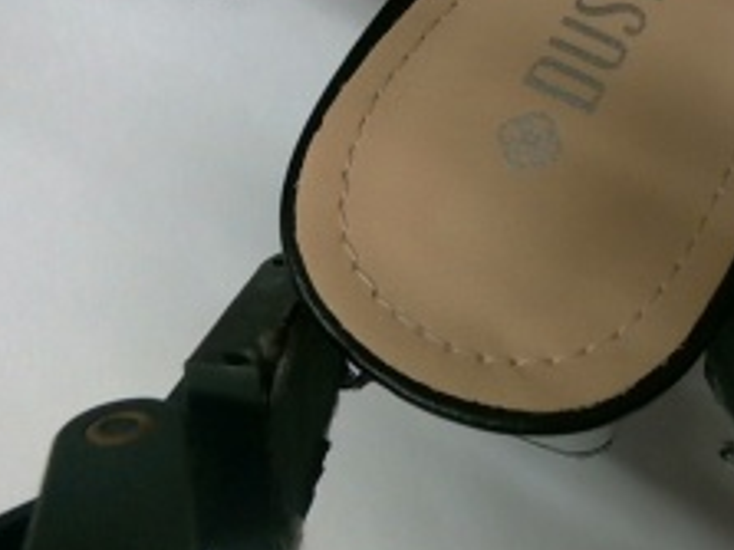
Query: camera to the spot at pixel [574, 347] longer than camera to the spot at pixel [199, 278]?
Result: No
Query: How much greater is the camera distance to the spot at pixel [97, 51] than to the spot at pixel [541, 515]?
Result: Close to 38 mm.
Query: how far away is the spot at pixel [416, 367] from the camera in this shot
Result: The camera is 72 mm from the spot at pixel [416, 367].
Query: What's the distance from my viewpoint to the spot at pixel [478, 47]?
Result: 81 mm.
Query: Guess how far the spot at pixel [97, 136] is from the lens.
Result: 168 mm or so.
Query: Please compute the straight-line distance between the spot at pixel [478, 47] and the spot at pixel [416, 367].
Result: They're about 38 mm apart.
